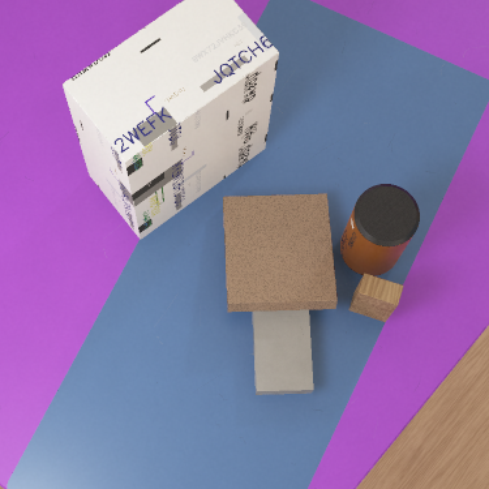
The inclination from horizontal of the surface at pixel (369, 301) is 89°.
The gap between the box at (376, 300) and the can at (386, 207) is 2.0 cm.
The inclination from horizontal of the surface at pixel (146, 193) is 90°.
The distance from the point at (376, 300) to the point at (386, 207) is 9.7 cm.
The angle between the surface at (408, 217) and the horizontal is 1°.
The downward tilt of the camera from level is 73°.
